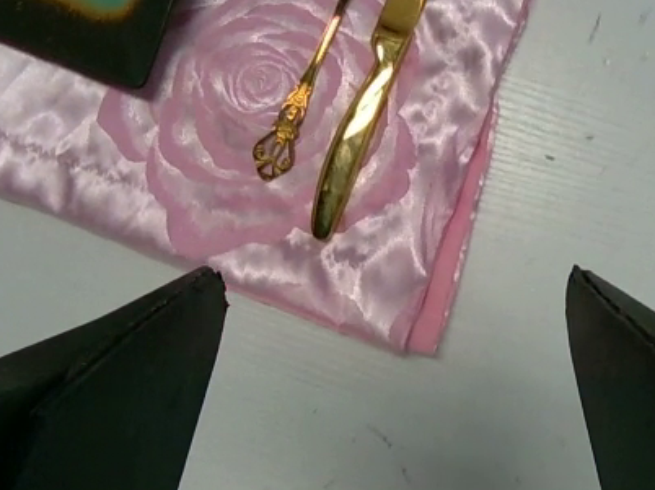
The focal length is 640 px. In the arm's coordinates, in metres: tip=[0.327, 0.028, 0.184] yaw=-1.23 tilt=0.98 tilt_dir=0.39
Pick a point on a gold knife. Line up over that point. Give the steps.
Gold knife: pixel (393, 35)
Spot straight below the gripper: (433, 274)
Gap right in the image ≈ -0.020 m
Gap up in the image ≈ 0.120 m
Image right, in the arm's axes = (cos(yaw), sin(yaw)) = (cos(-1.23), sin(-1.23)) = (0.334, -0.942)
Image up, in the arm's axes = (-sin(yaw), cos(yaw)) = (0.942, 0.334)
Move = gap right × image right + gap up × image up = -0.020 × (0.334, -0.942) + 0.120 × (0.942, 0.334) = (0.106, 0.059) m
Goal = tip + move = (0.327, 0.028) + (0.106, 0.059) = (0.433, 0.087) m
Distance to move = √(0.106² + 0.059²) = 0.121 m
Lined up to begin with (within 0.02 m)? 0.121 ≥ 0.02, so no
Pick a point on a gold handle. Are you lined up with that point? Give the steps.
Gold handle: pixel (346, 157)
Spot straight below the gripper: (433, 274)
Gap right in the image ≈ -0.043 m
Gap up in the image ≈ 0.059 m
Image right, in the arm's axes = (cos(yaw), sin(yaw)) = (cos(-1.23), sin(-1.23)) = (0.334, -0.942)
Image up, in the arm's axes = (-sin(yaw), cos(yaw)) = (0.942, 0.334)
Move = gap right × image right + gap up × image up = -0.043 × (0.334, -0.942) + 0.059 × (0.942, 0.334) = (0.041, 0.060) m
Goal = tip + move = (0.327, 0.028) + (0.041, 0.060) = (0.368, 0.088) m
Distance to move = √(0.041² + 0.060²) = 0.073 m
Lined up (within 0.02 m)? 0.073 ≥ 0.02, so no
